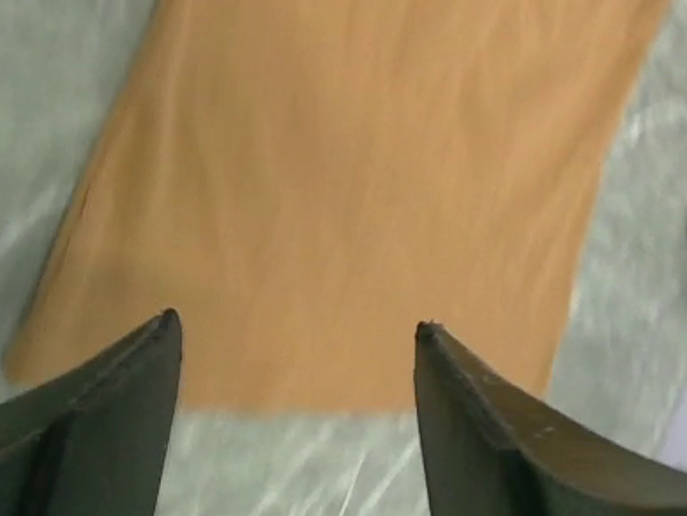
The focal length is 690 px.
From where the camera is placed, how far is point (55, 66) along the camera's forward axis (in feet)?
0.756

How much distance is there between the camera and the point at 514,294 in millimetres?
475

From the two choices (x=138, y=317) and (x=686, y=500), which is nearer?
(x=686, y=500)

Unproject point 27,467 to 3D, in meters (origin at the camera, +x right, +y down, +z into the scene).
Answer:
(-0.035, 0.023, 0.075)

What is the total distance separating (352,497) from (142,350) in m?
0.325

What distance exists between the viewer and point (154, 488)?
12.9 centimetres

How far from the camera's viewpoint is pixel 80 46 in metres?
0.234

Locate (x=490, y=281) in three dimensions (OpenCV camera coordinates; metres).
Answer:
(0.094, 0.015, 0.448)

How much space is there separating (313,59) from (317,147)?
0.040m

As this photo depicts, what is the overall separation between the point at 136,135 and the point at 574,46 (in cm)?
29.8

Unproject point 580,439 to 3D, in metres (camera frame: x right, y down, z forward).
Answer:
(0.029, 0.022, 0.086)

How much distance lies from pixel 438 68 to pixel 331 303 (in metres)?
0.133

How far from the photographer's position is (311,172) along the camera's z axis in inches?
12.62

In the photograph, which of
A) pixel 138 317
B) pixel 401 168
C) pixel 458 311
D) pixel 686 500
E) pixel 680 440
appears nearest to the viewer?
pixel 686 500

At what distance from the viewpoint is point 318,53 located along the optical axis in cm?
30.3

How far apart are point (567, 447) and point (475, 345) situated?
385 millimetres

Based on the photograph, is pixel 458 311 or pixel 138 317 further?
pixel 458 311

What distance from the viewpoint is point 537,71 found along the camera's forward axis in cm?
41.7

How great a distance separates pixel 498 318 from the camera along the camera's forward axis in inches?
18.51

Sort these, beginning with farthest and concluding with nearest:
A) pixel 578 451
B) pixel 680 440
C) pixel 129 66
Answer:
pixel 680 440
pixel 129 66
pixel 578 451

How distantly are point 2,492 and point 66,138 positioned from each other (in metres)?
0.193

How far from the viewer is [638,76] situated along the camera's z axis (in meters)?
0.503

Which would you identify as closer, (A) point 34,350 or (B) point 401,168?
(A) point 34,350
